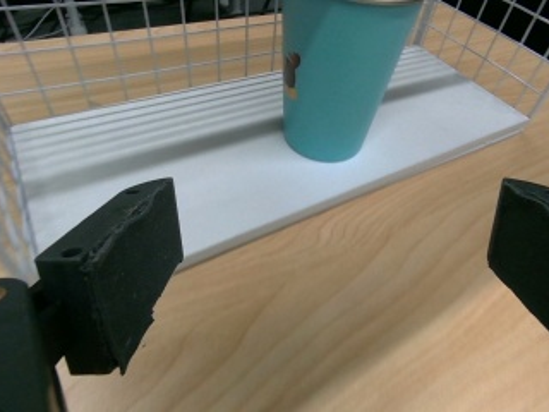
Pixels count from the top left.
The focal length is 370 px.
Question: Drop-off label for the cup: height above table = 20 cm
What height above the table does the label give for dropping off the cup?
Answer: 20 cm

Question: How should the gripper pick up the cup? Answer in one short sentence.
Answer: Grip it gently around its sides and keep it upright in case there is liquid inside.

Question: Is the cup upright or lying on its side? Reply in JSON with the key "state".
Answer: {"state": "upright"}

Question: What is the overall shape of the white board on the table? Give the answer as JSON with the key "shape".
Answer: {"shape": "rectangular"}

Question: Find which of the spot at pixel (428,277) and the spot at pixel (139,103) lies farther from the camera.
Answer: That's the spot at pixel (139,103).

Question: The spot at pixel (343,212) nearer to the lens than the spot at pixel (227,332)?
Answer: no

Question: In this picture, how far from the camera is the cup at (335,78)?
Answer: That's 215 mm.

